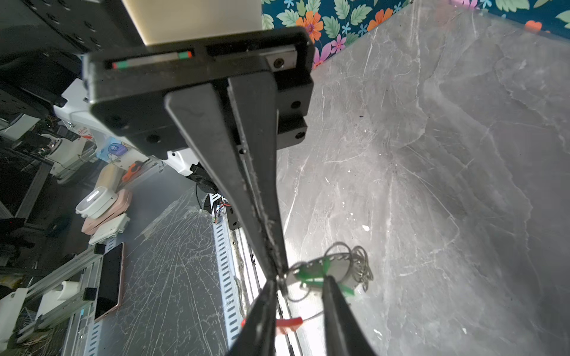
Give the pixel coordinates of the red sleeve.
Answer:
(288,323)

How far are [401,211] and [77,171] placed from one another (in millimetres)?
1395

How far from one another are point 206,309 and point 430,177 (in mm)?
504

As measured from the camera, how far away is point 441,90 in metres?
0.447

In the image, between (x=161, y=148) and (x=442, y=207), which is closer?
(x=161, y=148)

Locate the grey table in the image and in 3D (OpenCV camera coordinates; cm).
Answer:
(447, 154), at (28.1, -3.0, 38.1)

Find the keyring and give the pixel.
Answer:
(359, 265)

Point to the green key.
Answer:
(308, 274)

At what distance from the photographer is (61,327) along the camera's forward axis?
0.530 metres

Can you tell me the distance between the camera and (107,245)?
60.5 cm

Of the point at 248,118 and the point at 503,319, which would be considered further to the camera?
the point at 503,319

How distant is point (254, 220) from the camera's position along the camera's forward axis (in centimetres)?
8.0

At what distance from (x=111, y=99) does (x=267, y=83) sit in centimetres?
5.8

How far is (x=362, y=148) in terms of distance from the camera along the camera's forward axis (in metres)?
0.452

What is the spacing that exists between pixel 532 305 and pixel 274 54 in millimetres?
415

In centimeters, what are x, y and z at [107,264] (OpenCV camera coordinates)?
(-53.5, 24.2, 55.7)

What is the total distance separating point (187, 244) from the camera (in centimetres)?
50.1

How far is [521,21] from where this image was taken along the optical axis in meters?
0.464

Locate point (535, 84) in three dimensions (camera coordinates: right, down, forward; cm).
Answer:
(45.3, -15.7, 38.2)

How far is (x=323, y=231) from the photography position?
0.399 meters
